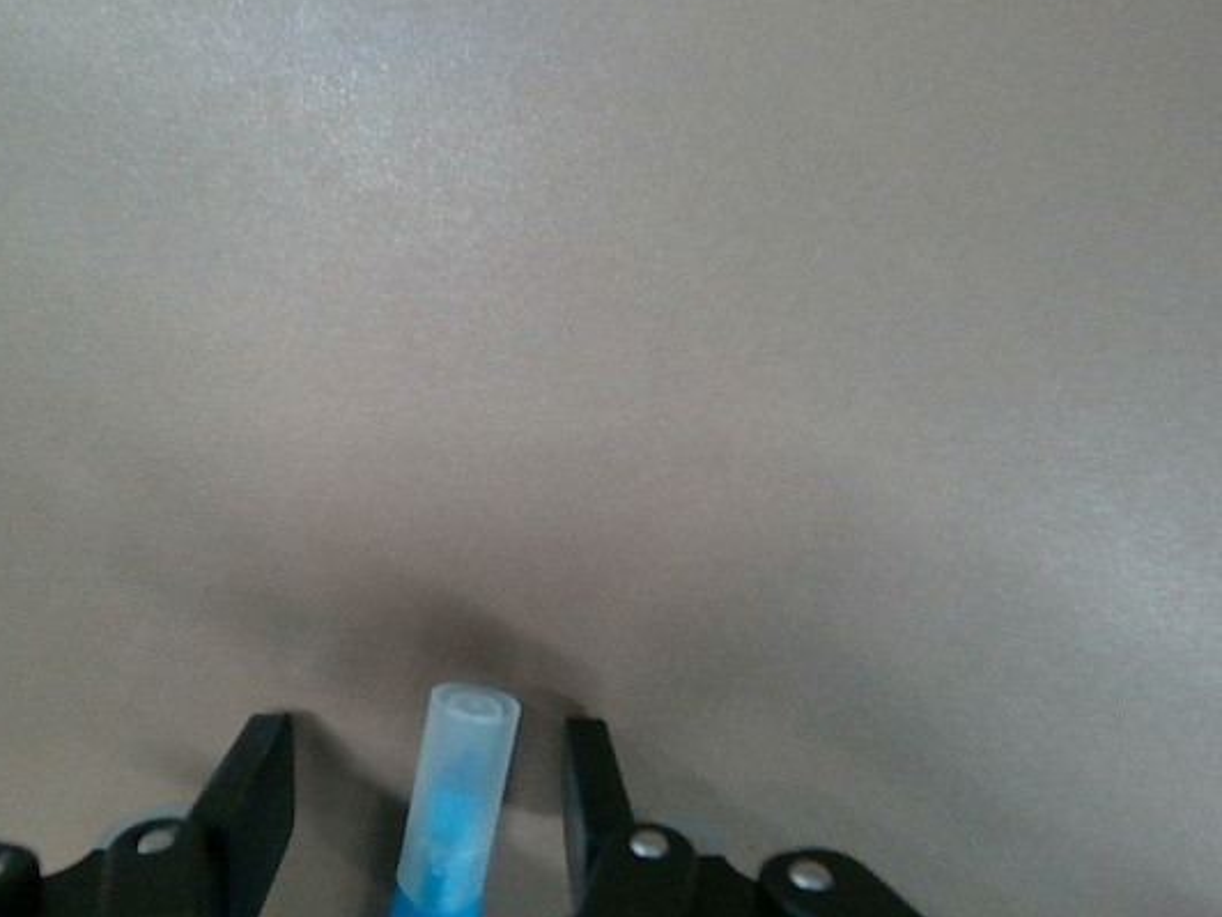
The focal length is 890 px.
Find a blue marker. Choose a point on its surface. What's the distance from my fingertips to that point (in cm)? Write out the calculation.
Where the fingertips would meet: at (433, 768), depth ≈ 16.4 cm
Blue marker: at (449, 833), depth ≈ 14.7 cm
Ahead = object depth - fingertip depth = 14.7 - 16.4 = -1.7 cm
Right of the fingertips ≈ 0.4 cm
Down from the fingertips ≈ 0.5 cm
Distance = √(ahead² + right² + down²) = √((-1.7)² + 0.4² + 0.5²) = 1.8 cm
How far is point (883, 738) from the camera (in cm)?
15.4
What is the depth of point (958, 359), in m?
0.15
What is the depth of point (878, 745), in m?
0.15
